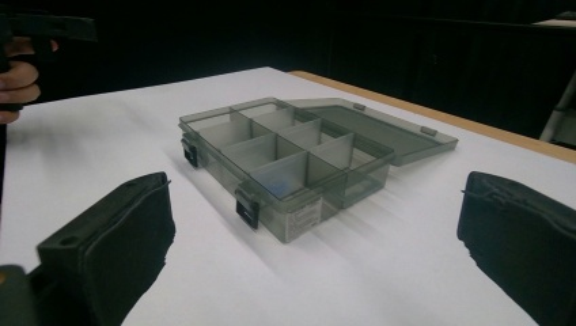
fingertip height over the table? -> I'd estimate 103 mm.
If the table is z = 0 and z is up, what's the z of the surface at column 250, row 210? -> Its height is 22 mm.
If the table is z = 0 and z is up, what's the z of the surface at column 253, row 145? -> It's 38 mm up.
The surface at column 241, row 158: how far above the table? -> Its height is 27 mm.
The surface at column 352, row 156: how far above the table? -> Its height is 19 mm.
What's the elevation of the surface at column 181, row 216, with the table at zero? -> It's 0 mm up.
